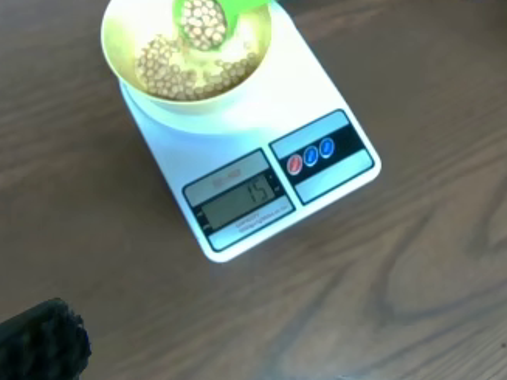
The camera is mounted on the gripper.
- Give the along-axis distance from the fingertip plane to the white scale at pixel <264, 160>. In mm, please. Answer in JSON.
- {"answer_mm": 273}
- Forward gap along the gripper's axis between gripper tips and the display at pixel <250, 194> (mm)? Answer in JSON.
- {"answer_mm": 254}
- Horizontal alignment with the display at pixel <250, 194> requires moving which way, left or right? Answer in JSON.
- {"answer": "left"}
